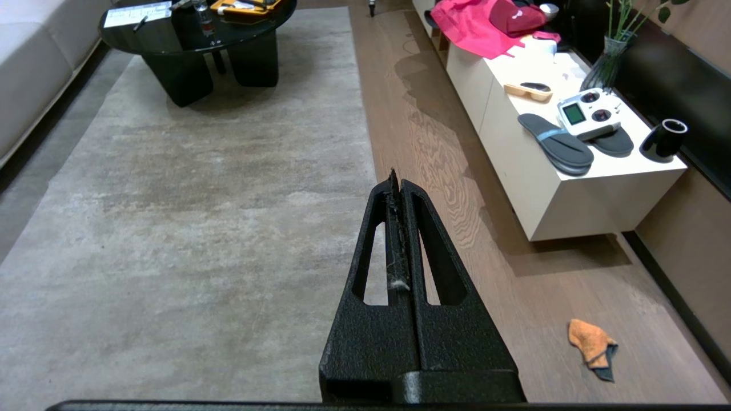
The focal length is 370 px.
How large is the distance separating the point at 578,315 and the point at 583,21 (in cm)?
114.7

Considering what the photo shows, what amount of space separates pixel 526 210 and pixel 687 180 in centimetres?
46.9

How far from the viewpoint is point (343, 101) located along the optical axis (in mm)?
2014

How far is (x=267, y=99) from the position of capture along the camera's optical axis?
203.2 cm

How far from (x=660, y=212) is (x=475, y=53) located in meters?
0.895

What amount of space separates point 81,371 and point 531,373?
52.93 inches

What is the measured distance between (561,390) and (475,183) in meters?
0.838

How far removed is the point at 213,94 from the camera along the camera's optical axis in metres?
2.074

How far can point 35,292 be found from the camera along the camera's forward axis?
1.288 meters

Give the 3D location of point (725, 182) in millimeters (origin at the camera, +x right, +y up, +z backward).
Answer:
(999, 89, -1020)

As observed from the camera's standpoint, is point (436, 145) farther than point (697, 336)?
Yes

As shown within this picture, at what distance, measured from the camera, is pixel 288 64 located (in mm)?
2278

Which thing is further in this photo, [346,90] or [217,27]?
[346,90]

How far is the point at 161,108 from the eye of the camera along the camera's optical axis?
1998mm

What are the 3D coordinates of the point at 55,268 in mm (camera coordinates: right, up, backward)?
(-1132, -199, -1349)

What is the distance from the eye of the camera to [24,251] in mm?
1400

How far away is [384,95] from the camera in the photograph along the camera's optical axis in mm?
2049

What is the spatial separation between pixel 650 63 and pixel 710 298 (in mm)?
762

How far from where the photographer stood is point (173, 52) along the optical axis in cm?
156.0

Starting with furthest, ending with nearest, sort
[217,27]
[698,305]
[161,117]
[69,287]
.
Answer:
[161,117] > [217,27] > [69,287] > [698,305]

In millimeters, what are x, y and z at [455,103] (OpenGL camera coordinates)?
(485, 591, -1984)

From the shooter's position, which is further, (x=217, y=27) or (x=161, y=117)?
(x=161, y=117)

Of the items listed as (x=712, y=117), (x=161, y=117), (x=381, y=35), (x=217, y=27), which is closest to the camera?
(x=712, y=117)
